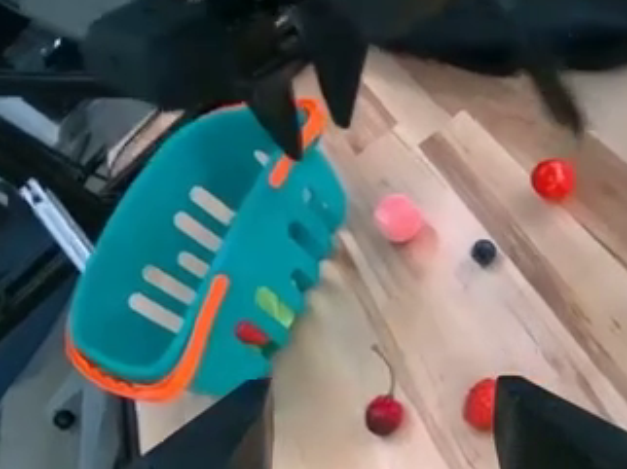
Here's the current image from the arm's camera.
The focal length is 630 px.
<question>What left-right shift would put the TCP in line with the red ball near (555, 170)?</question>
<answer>right 12.4 cm</answer>
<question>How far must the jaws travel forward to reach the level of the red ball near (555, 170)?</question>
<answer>~28.6 cm</answer>
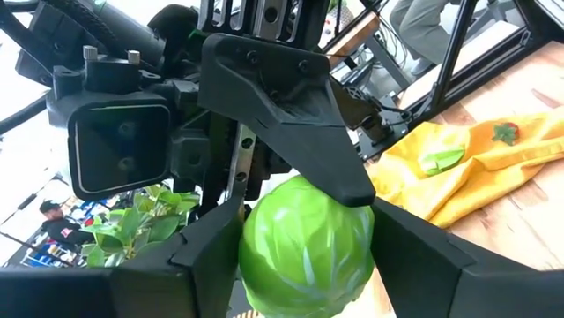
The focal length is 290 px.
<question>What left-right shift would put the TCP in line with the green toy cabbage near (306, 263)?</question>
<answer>left 0.4 cm</answer>
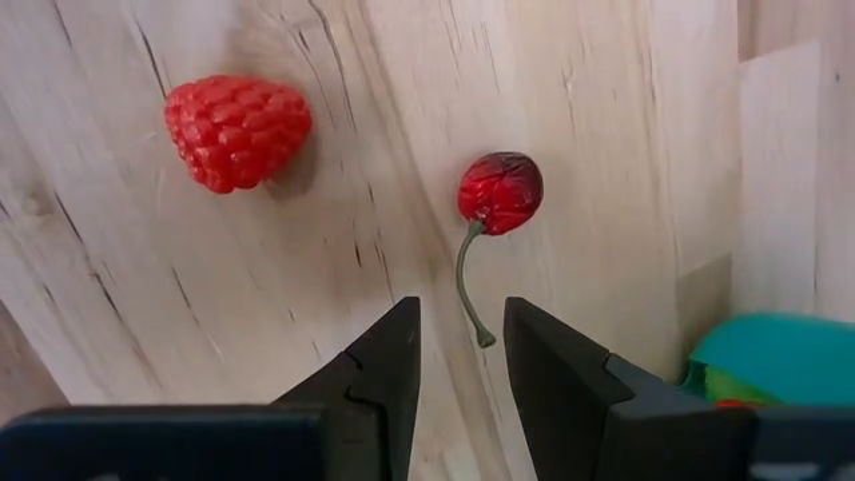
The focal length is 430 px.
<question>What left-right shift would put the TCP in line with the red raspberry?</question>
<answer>left 4.6 cm</answer>
